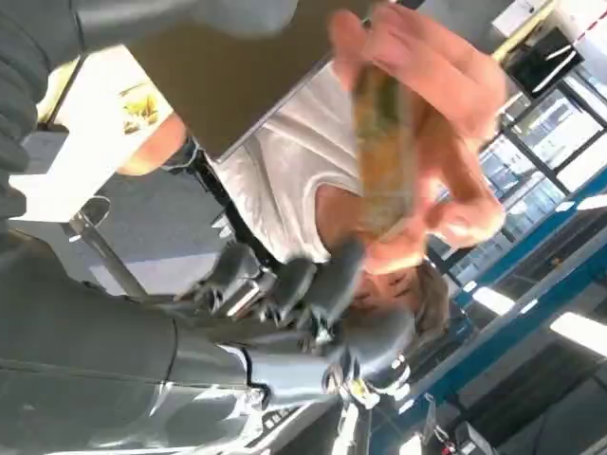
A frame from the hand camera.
1. Pixel (492,47): how much farther than pixel (154,52), in mm? Return JSON.
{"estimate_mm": 2124}
2. Okay, pixel (545,43) versus pixel (193,92): which one's closer to the camera? Return JSON.
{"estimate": "pixel (193,92)"}
3. Camera distance of pixel (315,52), in mm? Return JSON.
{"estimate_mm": 251}
4. Estimate, in the real 3D scene, the distance from pixel (230,129) to pixel (545,43). Use mm. Return JSON.
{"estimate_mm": 3255}
5. does pixel (230,129) exceed 400 millimeters in distance from the camera
Return JSON.
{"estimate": false}
6. For this image, determine the depth of pixel (228,118). Use mm. Return JSON.
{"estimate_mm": 261}
7. how far pixel (154,52) from pixel (228,118)
Use mm. Return JSON.
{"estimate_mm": 89}
